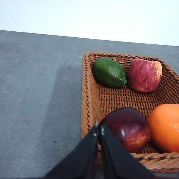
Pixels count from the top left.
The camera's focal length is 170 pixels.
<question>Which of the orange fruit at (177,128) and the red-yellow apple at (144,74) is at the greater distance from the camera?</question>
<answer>The red-yellow apple is the more distant one.</answer>
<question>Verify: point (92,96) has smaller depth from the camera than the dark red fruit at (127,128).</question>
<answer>nope</answer>
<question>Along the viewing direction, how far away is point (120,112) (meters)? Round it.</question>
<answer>Approximately 0.21 meters.</answer>
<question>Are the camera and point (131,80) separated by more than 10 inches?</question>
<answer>yep</answer>
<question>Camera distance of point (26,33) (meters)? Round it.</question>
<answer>Roughly 0.68 meters from the viewpoint.</answer>
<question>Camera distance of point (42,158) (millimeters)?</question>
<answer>234 millimeters or so.</answer>
